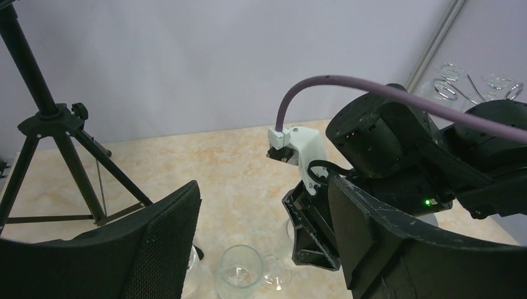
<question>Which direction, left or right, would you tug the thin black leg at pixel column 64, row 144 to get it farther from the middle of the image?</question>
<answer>Left.</answer>
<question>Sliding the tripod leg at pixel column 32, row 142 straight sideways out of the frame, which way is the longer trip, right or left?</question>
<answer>Right.</answer>
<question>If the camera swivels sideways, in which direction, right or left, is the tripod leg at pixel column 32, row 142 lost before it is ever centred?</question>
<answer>Right.</answer>
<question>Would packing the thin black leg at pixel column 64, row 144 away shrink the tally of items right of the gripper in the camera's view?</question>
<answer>No.</answer>
